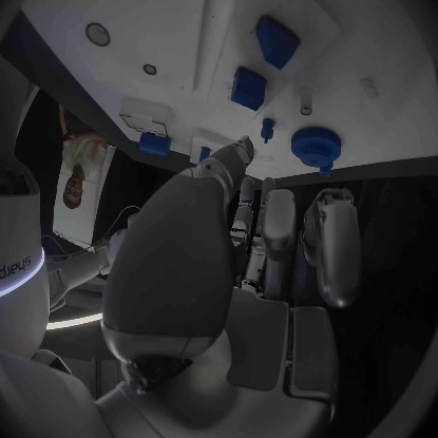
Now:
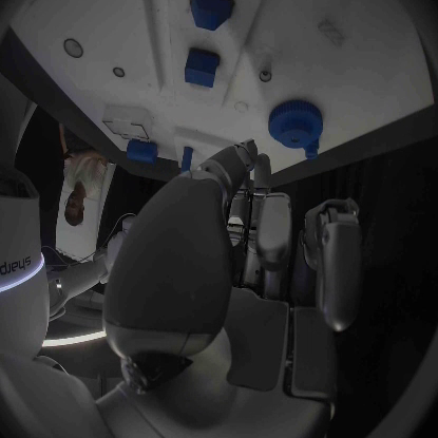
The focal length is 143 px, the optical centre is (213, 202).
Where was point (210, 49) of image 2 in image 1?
[260, 72]
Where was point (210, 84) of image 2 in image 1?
[255, 108]
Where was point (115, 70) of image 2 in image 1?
[146, 67]
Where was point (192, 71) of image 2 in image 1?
[242, 94]
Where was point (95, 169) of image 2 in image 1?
[95, 151]
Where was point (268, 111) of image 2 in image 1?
[293, 131]
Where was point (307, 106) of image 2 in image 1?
[330, 134]
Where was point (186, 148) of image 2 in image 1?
[203, 148]
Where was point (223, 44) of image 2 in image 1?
[274, 73]
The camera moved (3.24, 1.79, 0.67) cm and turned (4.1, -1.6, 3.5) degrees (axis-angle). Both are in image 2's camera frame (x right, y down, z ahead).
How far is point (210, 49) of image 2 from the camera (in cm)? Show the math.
In image 1: (260, 72)
Lens distortion: too large to triangulate
Estimated depth ≈ 7.8 cm
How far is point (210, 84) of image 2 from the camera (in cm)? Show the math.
In image 1: (255, 108)
Lens distortion: too large to triangulate
Estimated depth ≈ 9.0 cm
